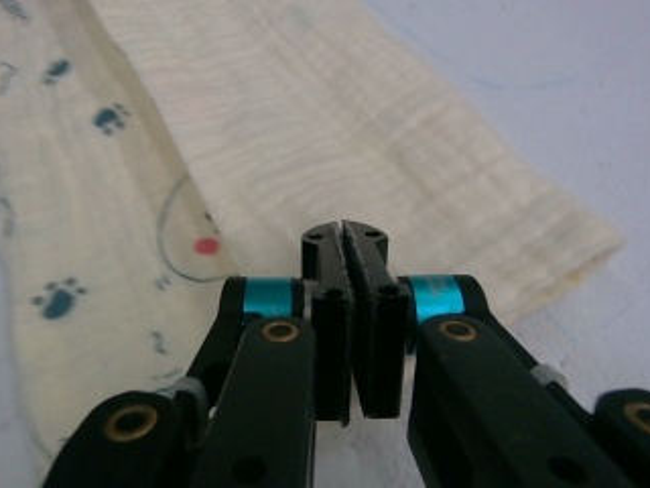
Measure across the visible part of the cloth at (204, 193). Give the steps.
Physical size ~ 18.2 cm
Endpoints: (3, 234), (495, 134)
Size in the image = sqrt((495 - 3)**2 + (234 - 134)**2) = 502 px
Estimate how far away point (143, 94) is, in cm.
18.7
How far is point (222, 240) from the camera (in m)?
0.147
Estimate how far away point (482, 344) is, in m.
0.067
